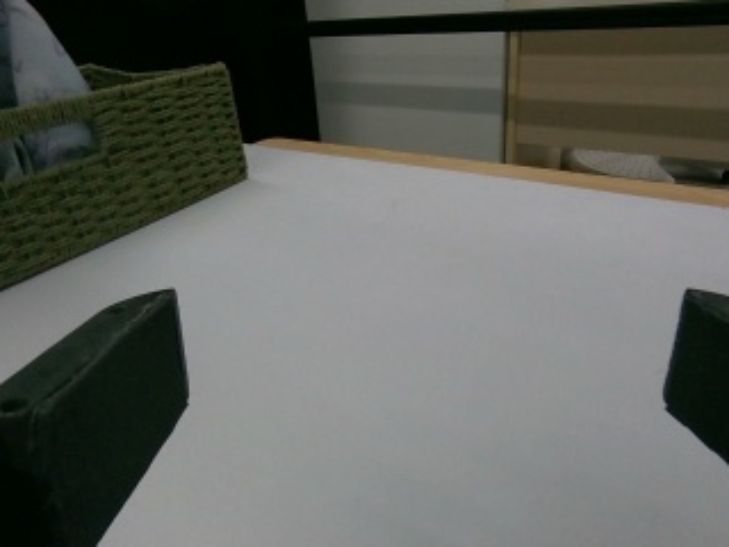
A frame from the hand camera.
### At what distance from the camera does the spot at pixel (176, 208) appear?
Options: 47.6 cm | 76.6 cm | 123.3 cm | 198.4 cm
47.6 cm

### At what distance from the camera does the spot at pixel (454, 488) appear?
Options: 13.4 cm | 27.1 cm | 19.0 cm | 9.4 cm
19.0 cm

### At what distance from the camera does the spot at pixel (260, 80) appear?
Options: 157.4 cm | 296.6 cm
157.4 cm

### At what distance from the camera does the spot at pixel (645, 418) appear?
Options: 20.9 cm | 44.7 cm
20.9 cm

